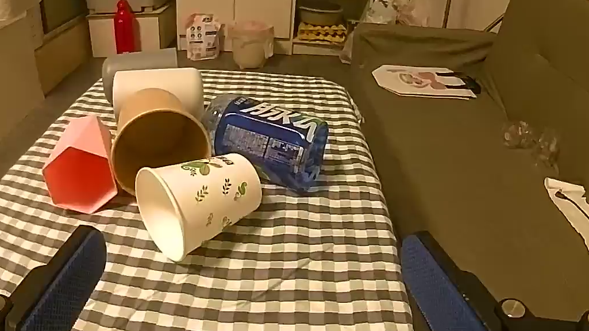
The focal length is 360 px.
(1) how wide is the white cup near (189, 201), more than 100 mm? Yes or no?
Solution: no
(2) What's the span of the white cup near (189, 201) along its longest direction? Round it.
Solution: The estimated length of the white cup near (189, 201) is 10 cm.
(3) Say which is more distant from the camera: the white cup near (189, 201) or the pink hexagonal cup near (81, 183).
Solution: Seen from the camera, of the white cup near (189, 201) and the pink hexagonal cup near (81, 183) the further one is the pink hexagonal cup.
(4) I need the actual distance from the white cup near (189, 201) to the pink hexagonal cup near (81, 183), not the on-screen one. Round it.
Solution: The 3D distance between the white cup near (189, 201) and the pink hexagonal cup near (81, 183) comes to 12 cm.
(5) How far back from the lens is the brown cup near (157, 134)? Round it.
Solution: The estimated depth of the brown cup near (157, 134) from the camera is 33 cm.
